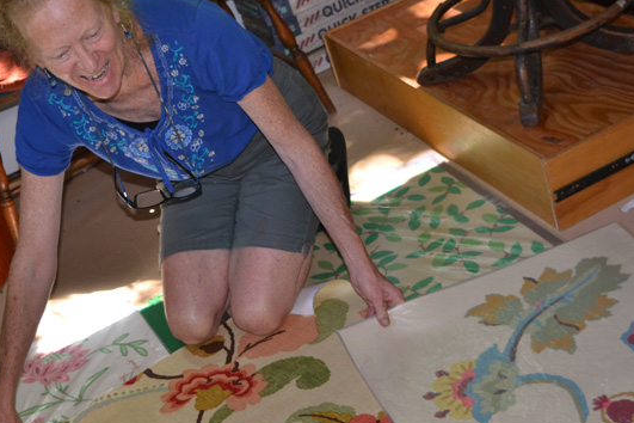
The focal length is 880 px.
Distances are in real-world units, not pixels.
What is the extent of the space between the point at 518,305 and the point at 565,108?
2.04 ft

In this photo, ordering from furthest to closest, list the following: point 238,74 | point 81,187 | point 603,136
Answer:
1. point 81,187
2. point 603,136
3. point 238,74

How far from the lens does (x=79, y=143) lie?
1.96 metres

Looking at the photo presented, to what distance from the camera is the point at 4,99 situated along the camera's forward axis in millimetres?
2657

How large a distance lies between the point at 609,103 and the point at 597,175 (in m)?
0.21

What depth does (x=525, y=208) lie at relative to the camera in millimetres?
2309

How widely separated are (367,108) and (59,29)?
1.61 m

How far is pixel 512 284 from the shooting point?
6.66 feet

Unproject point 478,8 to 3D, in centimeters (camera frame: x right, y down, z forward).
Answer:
(49, -62, 270)

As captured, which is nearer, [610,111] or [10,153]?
[610,111]

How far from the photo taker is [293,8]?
3.29 metres

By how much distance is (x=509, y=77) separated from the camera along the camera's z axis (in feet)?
8.36

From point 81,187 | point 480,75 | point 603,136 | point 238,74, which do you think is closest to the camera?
point 238,74

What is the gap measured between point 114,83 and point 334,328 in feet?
2.58

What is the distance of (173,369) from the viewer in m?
2.12

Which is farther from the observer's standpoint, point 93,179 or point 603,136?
point 93,179

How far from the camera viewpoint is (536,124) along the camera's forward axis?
7.43 ft

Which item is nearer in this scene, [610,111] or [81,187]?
[610,111]

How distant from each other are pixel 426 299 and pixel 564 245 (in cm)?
36

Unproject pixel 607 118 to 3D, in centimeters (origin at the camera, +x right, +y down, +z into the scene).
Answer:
(72, -23, 220)

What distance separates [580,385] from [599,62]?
108 cm

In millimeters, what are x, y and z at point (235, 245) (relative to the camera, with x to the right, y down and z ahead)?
(-201, 84, 2163)

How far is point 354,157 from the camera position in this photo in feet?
9.11
